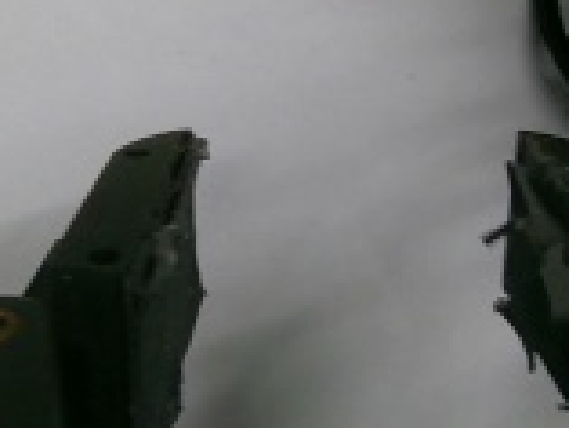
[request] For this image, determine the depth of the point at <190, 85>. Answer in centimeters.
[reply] 15.1 centimeters
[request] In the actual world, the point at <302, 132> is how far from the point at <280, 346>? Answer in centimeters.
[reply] 4.2 centimeters
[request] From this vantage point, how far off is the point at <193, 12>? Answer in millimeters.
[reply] 160 millimeters
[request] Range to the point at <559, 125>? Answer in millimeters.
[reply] 161 millimeters
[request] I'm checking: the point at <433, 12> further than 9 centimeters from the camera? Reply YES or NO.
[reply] YES
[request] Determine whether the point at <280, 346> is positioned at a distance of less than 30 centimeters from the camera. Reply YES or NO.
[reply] YES
